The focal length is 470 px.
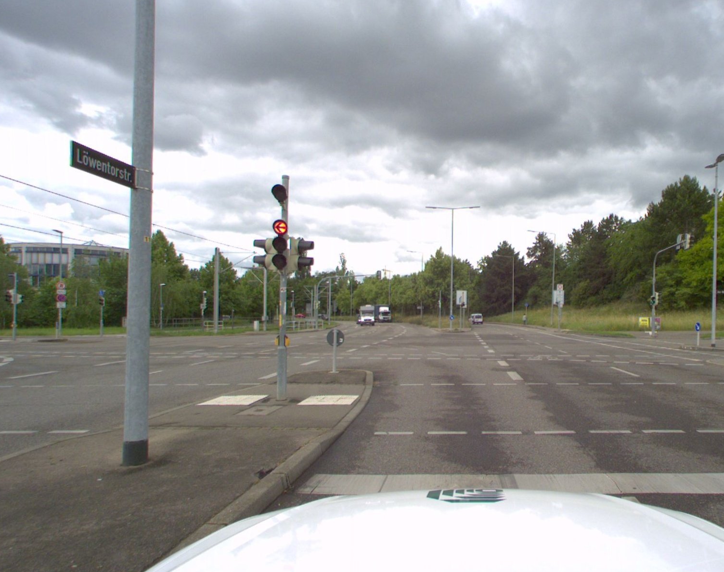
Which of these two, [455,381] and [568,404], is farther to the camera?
[455,381]

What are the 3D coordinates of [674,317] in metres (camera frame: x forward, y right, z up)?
(38.81, 29.24, -2.84)

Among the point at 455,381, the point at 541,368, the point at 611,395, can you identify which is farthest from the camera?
the point at 541,368

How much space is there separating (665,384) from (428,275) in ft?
172

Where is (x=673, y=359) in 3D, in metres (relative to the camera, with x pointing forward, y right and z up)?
(13.22, 9.99, -2.32)

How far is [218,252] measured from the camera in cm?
7705

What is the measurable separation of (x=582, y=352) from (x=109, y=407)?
50.9ft

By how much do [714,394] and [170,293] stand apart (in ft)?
187

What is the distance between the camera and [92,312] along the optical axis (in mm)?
52502

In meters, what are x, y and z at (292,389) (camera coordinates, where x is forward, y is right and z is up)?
(9.72, -1.30, -2.05)

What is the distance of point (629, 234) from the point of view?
52656 mm

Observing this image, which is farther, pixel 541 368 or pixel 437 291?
pixel 437 291

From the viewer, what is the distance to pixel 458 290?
60.3 metres

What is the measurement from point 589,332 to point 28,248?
81.6m

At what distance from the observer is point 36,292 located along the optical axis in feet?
219

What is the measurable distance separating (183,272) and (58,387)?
5999cm

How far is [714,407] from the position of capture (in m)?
6.32

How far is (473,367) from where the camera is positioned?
12.8 metres

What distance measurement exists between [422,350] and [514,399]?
12.8 meters

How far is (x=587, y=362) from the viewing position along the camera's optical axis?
13209mm

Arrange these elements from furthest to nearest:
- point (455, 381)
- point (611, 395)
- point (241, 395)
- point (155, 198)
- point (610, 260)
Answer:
point (610, 260) > point (455, 381) > point (241, 395) > point (611, 395) > point (155, 198)

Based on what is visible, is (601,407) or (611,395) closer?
(601,407)

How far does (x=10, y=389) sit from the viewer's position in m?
11.8
